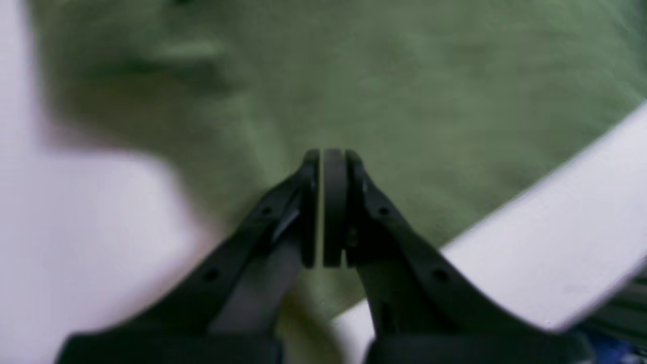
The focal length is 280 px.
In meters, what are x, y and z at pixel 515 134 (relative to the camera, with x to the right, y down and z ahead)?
(0.112, -0.031, 0.165)

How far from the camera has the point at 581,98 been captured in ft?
0.545

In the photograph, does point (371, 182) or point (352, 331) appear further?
point (352, 331)

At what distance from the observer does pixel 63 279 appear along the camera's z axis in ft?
0.450

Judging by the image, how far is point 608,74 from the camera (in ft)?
0.551

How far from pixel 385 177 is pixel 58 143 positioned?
0.603ft

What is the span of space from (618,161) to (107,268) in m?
0.292

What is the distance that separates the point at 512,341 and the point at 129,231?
168 millimetres

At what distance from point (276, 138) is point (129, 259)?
0.100 metres

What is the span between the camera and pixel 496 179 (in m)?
0.162

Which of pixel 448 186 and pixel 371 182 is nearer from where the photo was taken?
pixel 371 182

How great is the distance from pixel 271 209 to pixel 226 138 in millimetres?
85

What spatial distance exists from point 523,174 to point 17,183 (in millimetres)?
283

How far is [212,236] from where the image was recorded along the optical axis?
0.480 feet

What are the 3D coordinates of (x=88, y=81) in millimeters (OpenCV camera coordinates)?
(-137, -59, 154)

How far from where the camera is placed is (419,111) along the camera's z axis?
0.168m

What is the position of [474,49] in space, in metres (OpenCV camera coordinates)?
(0.092, -0.085, 0.172)

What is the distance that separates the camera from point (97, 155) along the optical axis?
14.8 centimetres

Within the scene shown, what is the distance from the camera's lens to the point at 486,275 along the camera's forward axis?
0.155 m

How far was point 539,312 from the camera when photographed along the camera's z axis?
0.151m
